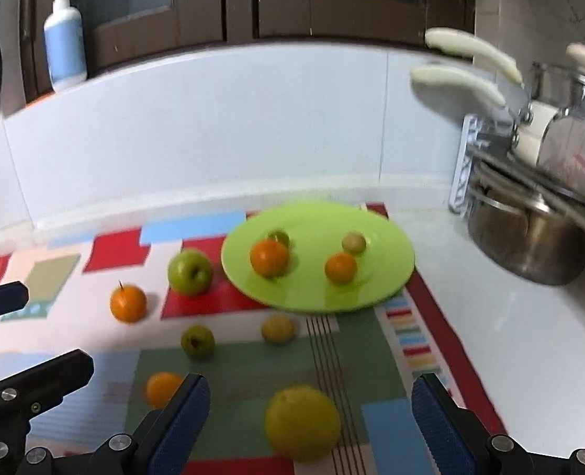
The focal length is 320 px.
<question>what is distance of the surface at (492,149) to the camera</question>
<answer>37.3 cm</answer>
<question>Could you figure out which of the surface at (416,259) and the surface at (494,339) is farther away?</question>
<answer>the surface at (416,259)</answer>
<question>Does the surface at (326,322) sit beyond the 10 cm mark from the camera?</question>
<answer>yes</answer>
